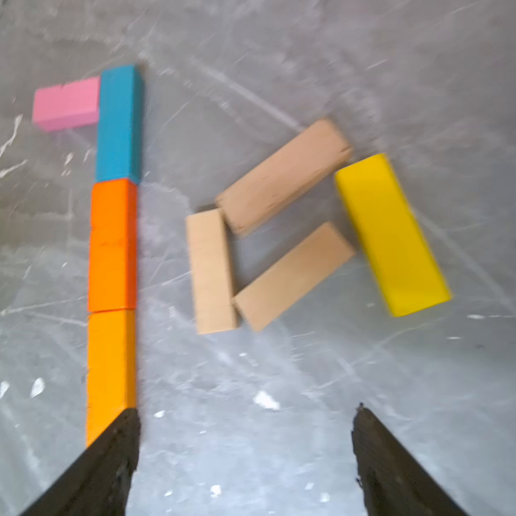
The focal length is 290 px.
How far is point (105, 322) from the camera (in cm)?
19.8
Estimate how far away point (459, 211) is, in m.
0.184
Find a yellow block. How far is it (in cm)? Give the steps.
Pixel: (392, 234)
Edges: (358, 162), (423, 309)
Apparent size = sqrt((423 - 358)^2 + (309 - 162)^2) = 161 px
Real size ≈ 9.1 cm
Distance from the camera = focal length * real size / apparent size = 290 * 9.1 / 161 = 16.4 cm
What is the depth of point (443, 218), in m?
0.185
